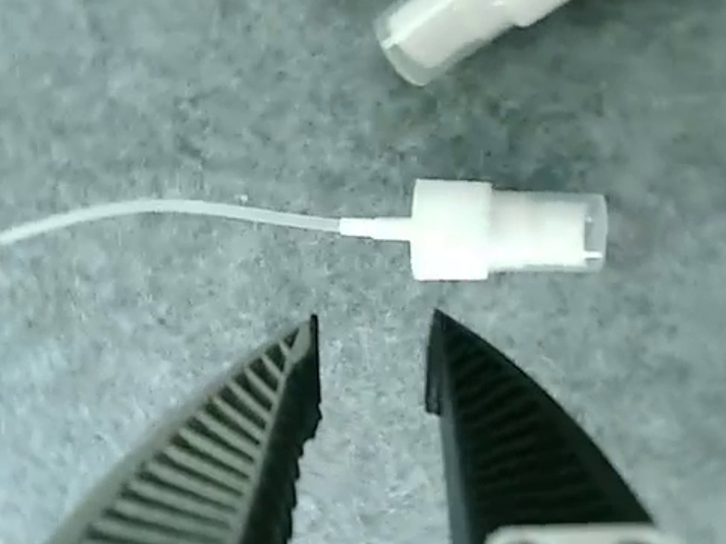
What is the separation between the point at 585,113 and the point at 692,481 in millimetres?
98

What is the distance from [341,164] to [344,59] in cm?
2.6

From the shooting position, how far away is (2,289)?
0.745ft

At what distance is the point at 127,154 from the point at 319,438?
10.0 centimetres

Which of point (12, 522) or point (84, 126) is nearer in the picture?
point (84, 126)

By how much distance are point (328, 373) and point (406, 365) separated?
24mm

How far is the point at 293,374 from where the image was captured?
0.118 meters

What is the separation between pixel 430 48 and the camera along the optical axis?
14.8 centimetres

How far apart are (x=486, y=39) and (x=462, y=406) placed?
0.079m

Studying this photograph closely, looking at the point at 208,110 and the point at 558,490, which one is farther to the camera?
the point at 208,110

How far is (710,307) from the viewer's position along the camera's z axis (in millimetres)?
158

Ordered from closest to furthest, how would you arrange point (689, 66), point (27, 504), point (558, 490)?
1. point (558, 490)
2. point (689, 66)
3. point (27, 504)

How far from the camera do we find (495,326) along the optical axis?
6.98 inches

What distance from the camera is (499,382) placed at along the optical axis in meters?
0.114

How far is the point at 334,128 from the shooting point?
0.574 feet

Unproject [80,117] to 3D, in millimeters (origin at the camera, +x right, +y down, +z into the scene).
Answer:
(-80, -44, 198)

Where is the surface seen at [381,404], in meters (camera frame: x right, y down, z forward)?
(0.005, 0.038, 0.196)

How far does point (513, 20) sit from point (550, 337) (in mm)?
79

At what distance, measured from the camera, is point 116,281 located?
0.212 m

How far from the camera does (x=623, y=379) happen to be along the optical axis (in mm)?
170

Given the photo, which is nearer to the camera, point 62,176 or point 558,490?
point 558,490

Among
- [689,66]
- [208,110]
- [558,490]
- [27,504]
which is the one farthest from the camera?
[27,504]

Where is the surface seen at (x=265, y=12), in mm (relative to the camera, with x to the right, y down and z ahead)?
(-24, -65, 171)
